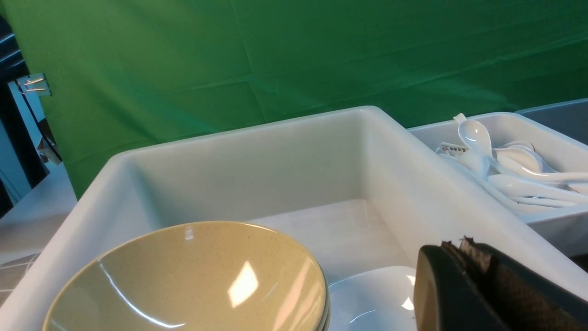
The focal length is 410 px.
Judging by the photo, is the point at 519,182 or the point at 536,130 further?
the point at 536,130

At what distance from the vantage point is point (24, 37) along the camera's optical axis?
22.25 inches

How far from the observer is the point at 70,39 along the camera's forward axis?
0.58 m

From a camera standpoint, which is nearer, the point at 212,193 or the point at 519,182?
the point at 519,182

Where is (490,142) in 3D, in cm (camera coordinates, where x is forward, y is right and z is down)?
(61.2, 28.6, -4.1)

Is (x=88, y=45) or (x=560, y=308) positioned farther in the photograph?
(x=88, y=45)

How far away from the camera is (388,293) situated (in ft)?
1.38

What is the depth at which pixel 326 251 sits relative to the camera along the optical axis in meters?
0.57

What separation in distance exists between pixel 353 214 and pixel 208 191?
22.8cm

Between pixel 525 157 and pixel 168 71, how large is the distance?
0.52 meters

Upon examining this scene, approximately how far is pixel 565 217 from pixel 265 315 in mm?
311

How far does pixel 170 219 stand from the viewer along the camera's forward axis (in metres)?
0.66

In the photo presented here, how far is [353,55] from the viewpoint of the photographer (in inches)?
25.30

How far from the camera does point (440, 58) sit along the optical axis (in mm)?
662

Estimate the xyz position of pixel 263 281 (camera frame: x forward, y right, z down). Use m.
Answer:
(0.419, -0.033, 0.112)

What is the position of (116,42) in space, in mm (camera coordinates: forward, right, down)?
(586, -252, -180)

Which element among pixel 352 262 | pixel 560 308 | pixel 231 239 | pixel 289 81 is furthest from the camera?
pixel 289 81

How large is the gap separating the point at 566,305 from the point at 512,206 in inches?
17.01

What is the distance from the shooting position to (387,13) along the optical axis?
2.036ft

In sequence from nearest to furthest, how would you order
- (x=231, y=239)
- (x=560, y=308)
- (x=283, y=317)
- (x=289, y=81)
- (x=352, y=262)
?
(x=560, y=308)
(x=283, y=317)
(x=231, y=239)
(x=352, y=262)
(x=289, y=81)

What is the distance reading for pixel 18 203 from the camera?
879 millimetres

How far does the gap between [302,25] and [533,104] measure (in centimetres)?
42.7

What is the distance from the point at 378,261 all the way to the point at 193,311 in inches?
9.53
